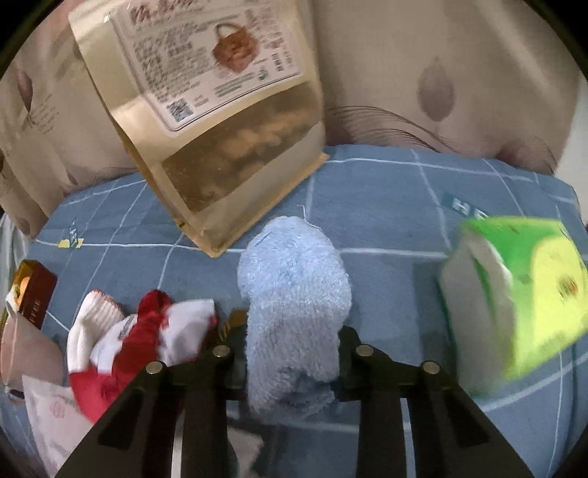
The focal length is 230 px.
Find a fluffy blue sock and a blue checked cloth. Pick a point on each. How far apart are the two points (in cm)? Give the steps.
Fluffy blue sock: pixel (294, 294), depth ~ 9.1 cm
Blue checked cloth: pixel (386, 206), depth ~ 19.0 cm
Gap across the image ~ 10.2 cm
Depth gap = 19.0 - 9.1 = 9.9 cm
Straight-line distance = sqrt(gap across the image**2 + depth gap**2) = sqrt(10.2**2 + 9.9**2) = 14.2 cm
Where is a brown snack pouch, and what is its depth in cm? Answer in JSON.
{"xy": [206, 110], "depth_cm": 12.1}
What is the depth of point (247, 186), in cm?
17.5
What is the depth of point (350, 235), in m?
0.178
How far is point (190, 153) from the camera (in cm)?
12.6
